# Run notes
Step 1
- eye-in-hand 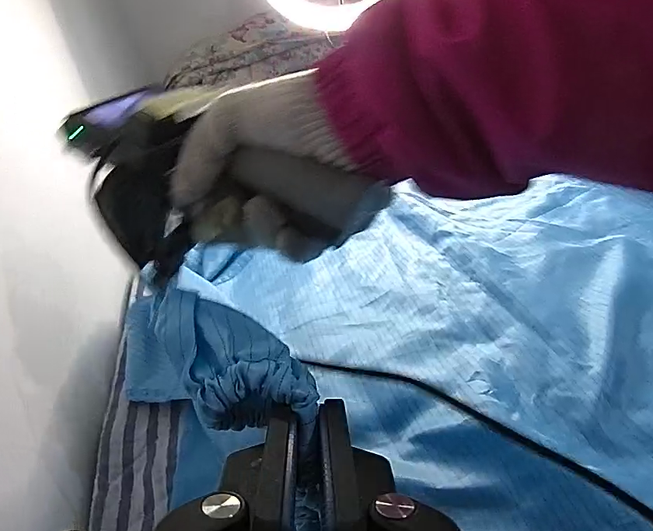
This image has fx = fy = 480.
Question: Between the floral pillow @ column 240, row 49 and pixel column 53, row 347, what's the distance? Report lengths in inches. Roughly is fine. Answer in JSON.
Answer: {"estimate_in": 39}

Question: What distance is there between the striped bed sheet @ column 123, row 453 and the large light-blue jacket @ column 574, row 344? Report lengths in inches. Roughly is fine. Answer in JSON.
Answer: {"estimate_in": 14}

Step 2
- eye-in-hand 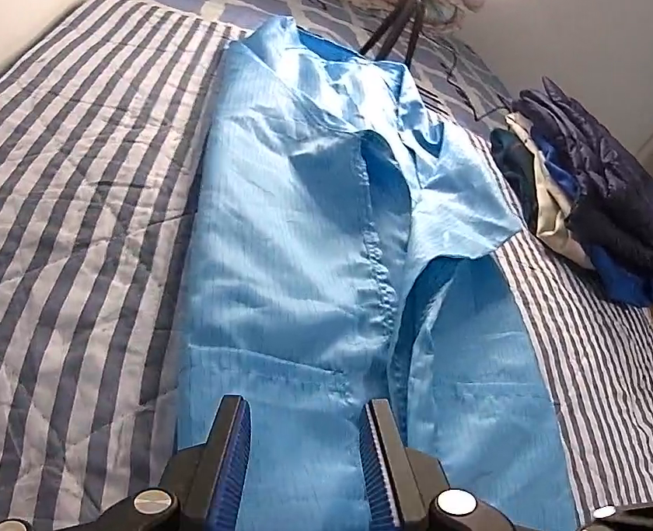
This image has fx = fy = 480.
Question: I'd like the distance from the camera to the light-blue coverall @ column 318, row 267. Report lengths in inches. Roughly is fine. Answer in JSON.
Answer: {"estimate_in": 13}

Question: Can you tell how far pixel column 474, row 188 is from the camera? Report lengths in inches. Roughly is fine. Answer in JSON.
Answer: {"estimate_in": 18}

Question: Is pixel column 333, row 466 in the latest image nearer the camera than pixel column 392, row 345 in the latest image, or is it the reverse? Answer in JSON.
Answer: {"estimate": "pixel column 333, row 466 in the latest image"}

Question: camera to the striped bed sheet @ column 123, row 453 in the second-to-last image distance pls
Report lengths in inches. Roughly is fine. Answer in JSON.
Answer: {"estimate_in": 13}

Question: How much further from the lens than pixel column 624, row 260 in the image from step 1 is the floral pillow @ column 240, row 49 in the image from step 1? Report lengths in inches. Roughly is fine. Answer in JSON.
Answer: {"estimate_in": 32}

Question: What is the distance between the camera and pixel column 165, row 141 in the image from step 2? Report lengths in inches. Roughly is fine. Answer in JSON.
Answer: {"estimate_in": 14}

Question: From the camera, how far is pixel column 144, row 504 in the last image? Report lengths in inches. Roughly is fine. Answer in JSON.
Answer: {"estimate_in": 3}

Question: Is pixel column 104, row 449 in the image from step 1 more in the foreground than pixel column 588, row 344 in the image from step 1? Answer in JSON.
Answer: {"estimate": false}

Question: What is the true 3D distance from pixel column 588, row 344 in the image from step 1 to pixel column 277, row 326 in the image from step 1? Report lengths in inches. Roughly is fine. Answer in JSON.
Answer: {"estimate_in": 11}

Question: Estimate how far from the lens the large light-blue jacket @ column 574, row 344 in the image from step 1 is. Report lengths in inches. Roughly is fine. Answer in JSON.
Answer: {"estimate_in": 12}

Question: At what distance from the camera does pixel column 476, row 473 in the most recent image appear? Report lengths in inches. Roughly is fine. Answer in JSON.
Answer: {"estimate_in": 11}

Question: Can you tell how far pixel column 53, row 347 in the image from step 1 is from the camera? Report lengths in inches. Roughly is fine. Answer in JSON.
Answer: {"estimate_in": 16}

